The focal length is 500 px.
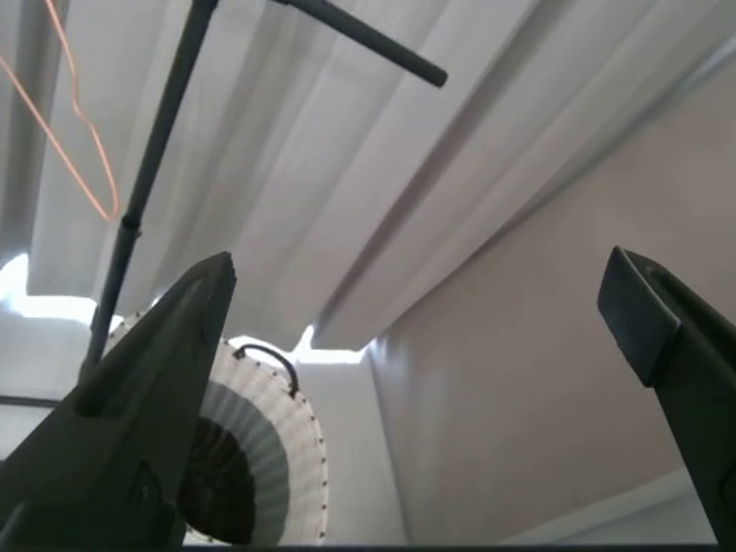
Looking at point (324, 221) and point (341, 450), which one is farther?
point (341, 450)

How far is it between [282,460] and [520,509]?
58.2cm

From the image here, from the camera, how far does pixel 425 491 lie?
142.6 cm

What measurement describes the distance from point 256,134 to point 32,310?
0.740 m

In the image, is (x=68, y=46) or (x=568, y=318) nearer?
(x=68, y=46)

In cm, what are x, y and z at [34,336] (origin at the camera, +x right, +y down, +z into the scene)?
(-79.2, 14.4, 118.5)

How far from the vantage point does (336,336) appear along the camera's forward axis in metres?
1.571

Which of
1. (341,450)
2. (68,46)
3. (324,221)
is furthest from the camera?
(341,450)

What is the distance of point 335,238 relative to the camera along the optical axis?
46.21 inches

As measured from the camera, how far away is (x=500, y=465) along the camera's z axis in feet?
4.074

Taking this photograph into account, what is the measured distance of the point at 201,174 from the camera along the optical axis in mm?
1012

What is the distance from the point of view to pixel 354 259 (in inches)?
49.66

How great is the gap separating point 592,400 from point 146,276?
3.539ft

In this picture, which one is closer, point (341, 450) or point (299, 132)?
point (299, 132)

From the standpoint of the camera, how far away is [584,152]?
1197 millimetres

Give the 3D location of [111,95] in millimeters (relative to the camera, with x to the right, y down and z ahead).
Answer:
(-458, -321, 887)

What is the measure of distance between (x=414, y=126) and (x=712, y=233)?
2.107 ft

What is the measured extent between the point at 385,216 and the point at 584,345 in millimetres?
555

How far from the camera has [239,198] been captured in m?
1.063

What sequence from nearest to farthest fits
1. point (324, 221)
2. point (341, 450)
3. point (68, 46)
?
point (68, 46) < point (324, 221) < point (341, 450)

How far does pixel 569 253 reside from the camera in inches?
48.83

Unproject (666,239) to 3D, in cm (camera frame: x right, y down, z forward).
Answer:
(64.6, -7.8, 105.0)

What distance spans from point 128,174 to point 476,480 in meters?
1.107
